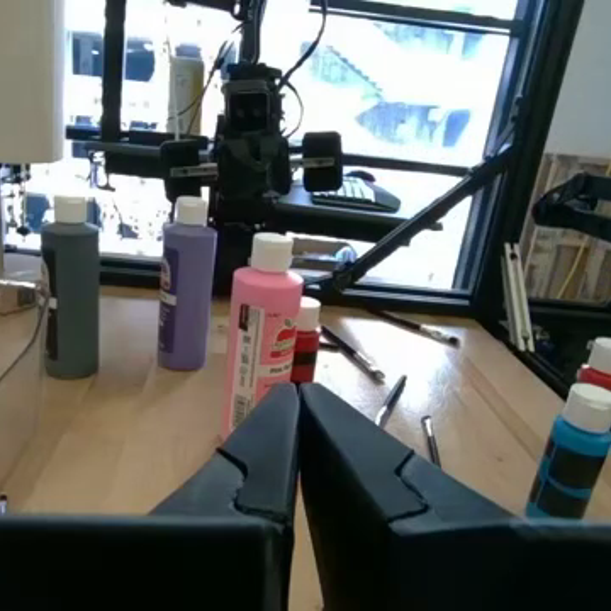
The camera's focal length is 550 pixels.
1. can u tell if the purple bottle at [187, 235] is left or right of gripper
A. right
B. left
B
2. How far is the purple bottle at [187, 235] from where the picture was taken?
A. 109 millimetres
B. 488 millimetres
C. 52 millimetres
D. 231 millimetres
B
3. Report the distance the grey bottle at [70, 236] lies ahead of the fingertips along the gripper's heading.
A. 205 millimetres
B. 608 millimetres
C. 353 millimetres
C
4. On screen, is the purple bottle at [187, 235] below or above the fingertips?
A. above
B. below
A
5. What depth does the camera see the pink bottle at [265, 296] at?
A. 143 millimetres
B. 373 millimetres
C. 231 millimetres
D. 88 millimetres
B
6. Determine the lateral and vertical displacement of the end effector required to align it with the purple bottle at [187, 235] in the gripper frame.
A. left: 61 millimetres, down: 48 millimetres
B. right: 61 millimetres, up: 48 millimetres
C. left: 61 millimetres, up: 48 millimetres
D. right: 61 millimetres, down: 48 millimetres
A
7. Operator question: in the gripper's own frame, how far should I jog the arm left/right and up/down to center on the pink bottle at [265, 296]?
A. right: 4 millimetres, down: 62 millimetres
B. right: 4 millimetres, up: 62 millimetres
A
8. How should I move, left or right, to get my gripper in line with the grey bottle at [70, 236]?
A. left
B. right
A
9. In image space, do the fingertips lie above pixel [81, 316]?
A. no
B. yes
A
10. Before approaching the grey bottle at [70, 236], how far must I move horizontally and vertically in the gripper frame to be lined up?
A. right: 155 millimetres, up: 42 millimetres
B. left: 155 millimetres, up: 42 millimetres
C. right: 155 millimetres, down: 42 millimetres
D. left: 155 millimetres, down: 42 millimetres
D
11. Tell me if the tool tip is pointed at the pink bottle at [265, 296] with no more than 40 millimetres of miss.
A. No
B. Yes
A
